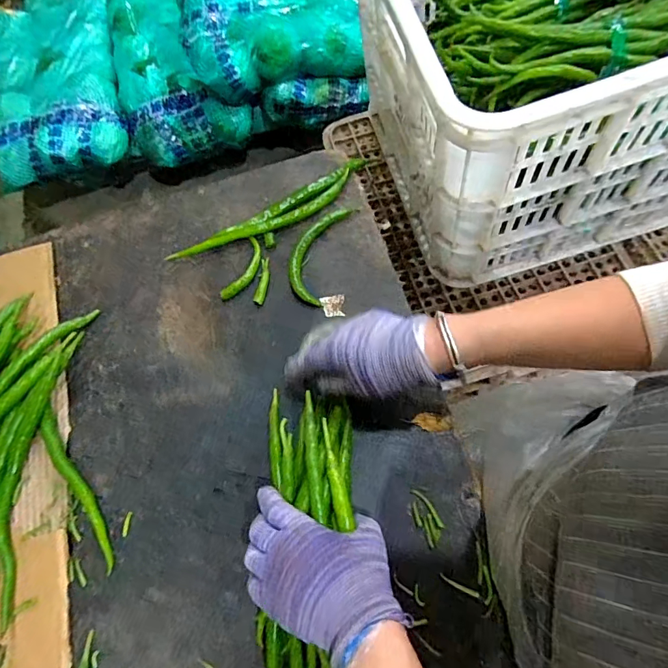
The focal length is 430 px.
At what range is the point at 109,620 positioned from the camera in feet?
1.36

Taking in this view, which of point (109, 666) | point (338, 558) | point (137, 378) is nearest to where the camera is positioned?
point (338, 558)

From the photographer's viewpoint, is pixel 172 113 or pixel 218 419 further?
pixel 172 113

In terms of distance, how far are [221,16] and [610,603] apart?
152.8cm

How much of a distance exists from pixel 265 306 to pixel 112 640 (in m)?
0.36

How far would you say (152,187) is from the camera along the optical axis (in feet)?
5.17

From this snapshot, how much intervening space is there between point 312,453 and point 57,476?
0.28 meters

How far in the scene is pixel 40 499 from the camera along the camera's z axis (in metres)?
0.45

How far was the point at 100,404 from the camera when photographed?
19.28 inches

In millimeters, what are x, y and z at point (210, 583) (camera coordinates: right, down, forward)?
(-119, 241, 419)

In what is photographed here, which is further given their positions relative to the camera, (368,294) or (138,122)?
(138,122)

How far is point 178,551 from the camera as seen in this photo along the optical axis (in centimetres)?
43.2

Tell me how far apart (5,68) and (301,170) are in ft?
4.55

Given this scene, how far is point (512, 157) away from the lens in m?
0.38

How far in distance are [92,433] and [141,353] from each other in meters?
0.10

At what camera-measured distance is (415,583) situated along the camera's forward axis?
40.3 centimetres

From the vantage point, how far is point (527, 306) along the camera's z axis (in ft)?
1.17

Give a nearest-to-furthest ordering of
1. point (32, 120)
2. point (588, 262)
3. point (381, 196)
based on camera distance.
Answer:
point (588, 262)
point (381, 196)
point (32, 120)

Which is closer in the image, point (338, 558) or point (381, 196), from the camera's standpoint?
point (338, 558)

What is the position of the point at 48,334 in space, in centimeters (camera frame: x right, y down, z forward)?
(-32.2, 0.0, 49.0)

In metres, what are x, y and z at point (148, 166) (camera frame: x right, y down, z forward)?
(-0.619, -0.558, 1.448)

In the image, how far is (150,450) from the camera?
0.47 metres

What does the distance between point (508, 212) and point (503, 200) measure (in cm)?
3.9
